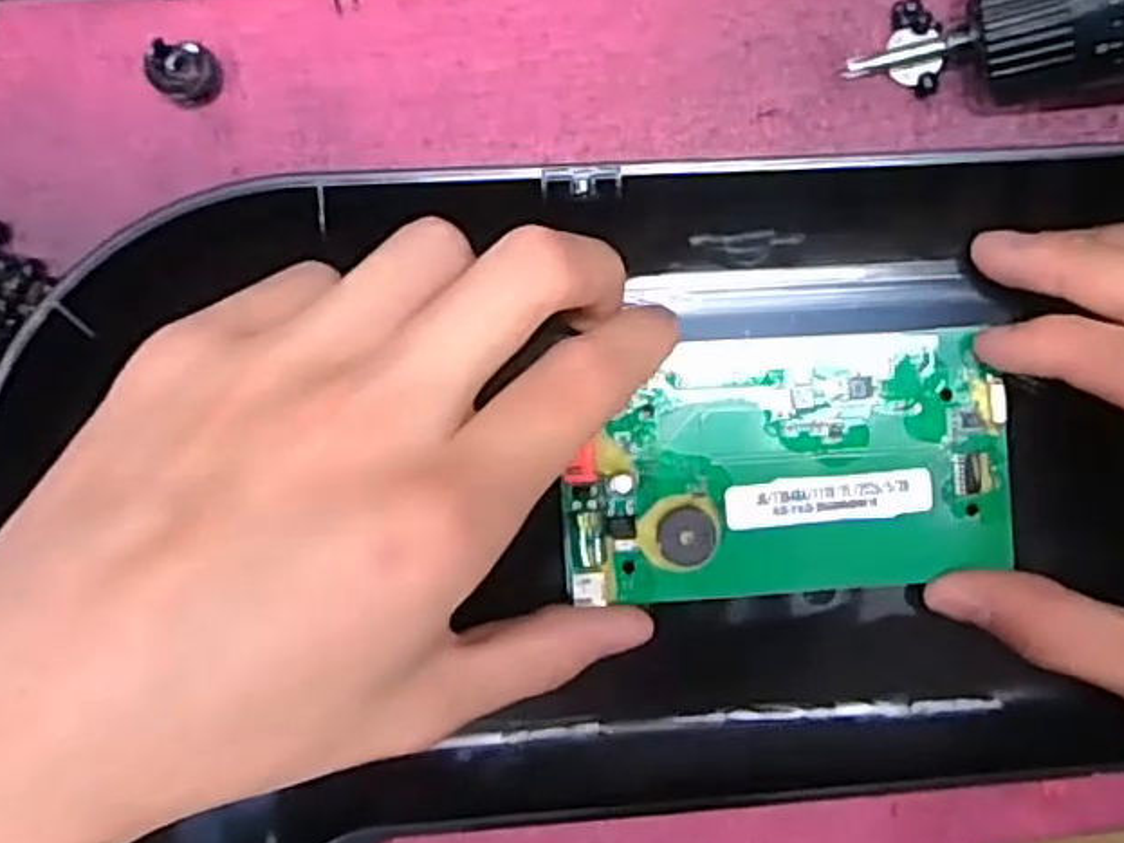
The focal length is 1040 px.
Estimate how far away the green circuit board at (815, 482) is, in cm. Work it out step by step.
Opposite edges: (561, 485), (1009, 459)
Real size ≈ 10.6 cm
Apparent size = √((1009 - 561)² + (485 - 459)²) = 449 px
Distance from the camera = focal length × real size / apparent size = 1040 × 10.6 / 449 = 24.6 cm
